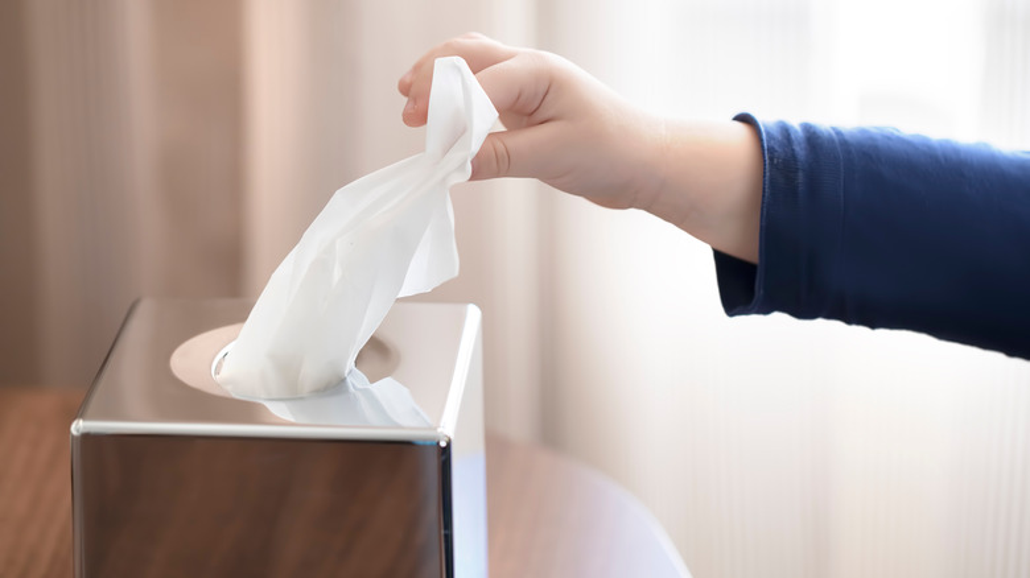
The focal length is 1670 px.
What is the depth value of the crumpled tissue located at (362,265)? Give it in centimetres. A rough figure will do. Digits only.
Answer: 55
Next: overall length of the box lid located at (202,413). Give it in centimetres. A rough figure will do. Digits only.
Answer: 13
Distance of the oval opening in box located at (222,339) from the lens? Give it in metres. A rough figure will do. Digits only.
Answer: 0.60
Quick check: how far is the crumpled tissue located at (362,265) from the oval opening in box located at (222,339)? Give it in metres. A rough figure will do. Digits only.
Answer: 0.08
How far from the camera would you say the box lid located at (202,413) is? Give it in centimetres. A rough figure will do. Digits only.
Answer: 53
